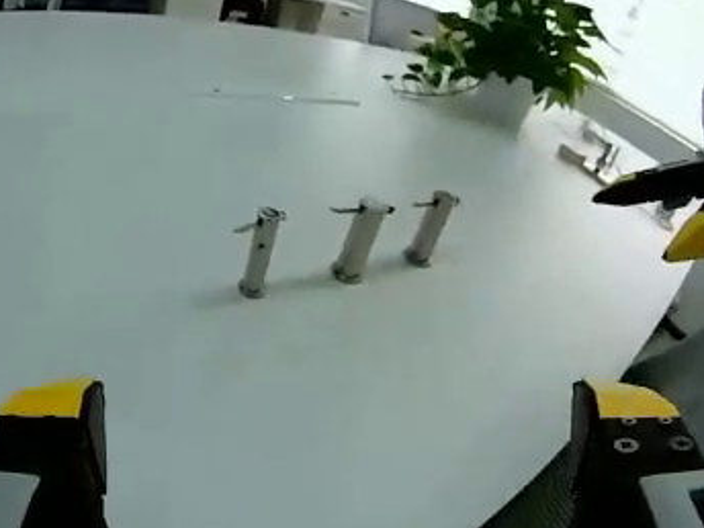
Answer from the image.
Prompt: distance camera the green leafy potted plant located at (518, 39)
[centimetres]
Response: 80.2cm.

Prompt: Compare the depth of the point at (27, 408) and the large white rounded table located at (58, 211); which is closer to the camera?
Response: The point at (27, 408).

Prompt: How far does the camera sit from the point at (627, 334)? [centimetres]
Response: 38.6cm.

Prompt: I want to know how far the point at (226, 138) is from the camera. [centimetres]
Response: 45.4cm.

Prompt: Quick one: depth of the point at (445, 166)? [centimetres]
Response: 58.9cm.

Prompt: Guess how far the point at (551, 389) is from the lens. [centimetres]
Response: 29.5cm.

Prompt: Is it more than 110cm from the camera to the point at (320, 101)? (Y/N)
Response: N.

